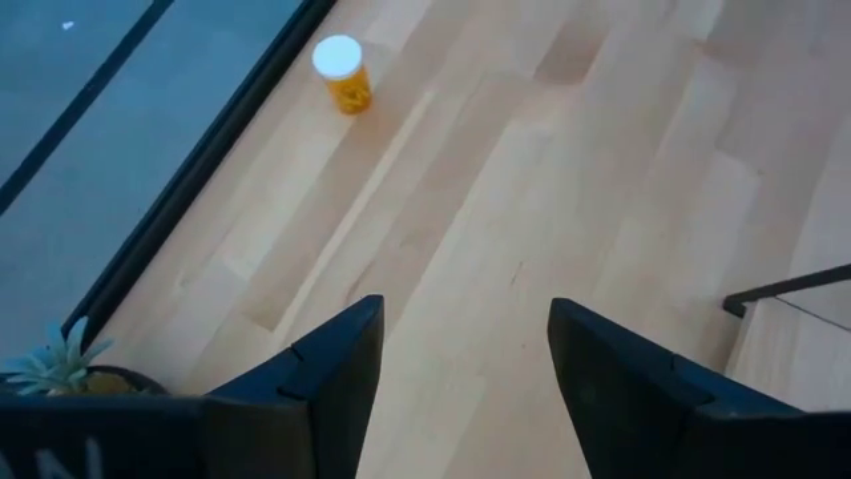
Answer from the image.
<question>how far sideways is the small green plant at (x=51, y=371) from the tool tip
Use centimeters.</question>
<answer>28.2 left</answer>
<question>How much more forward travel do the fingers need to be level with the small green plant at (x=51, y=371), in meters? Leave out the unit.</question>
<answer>0.158</answer>
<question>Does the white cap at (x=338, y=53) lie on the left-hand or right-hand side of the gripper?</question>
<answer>left</answer>
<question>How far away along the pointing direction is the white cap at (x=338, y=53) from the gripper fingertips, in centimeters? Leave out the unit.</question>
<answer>33.0</answer>
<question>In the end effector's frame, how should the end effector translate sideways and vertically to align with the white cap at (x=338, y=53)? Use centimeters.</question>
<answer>9.4 left; 8.4 up</answer>
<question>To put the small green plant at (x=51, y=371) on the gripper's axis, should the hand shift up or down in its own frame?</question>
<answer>down</answer>
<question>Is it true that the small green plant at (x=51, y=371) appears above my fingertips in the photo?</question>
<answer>no</answer>
